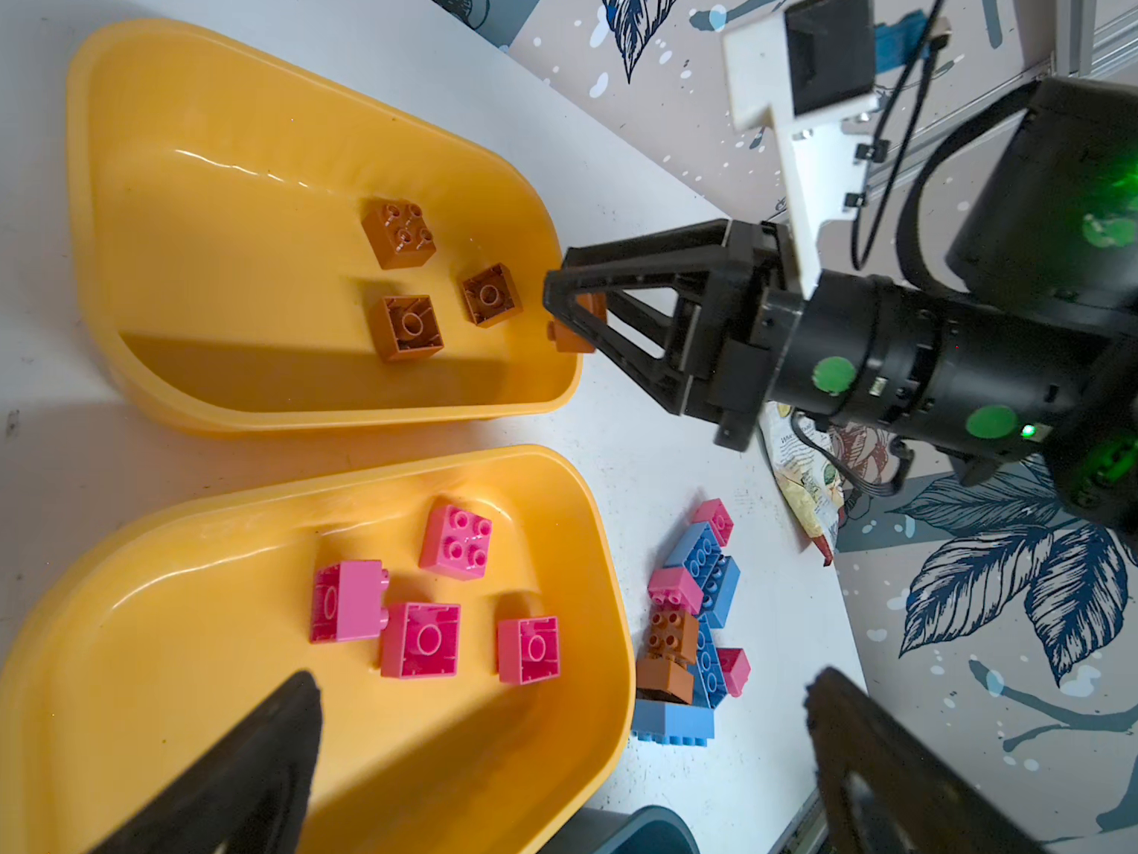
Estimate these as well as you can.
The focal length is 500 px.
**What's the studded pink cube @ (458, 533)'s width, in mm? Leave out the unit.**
36

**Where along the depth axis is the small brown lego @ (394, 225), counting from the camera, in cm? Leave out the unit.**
30.7

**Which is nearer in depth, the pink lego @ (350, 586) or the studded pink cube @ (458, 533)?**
pink lego

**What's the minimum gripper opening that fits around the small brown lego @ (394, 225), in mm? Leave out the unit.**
36

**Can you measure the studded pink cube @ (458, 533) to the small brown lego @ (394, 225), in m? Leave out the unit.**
0.178

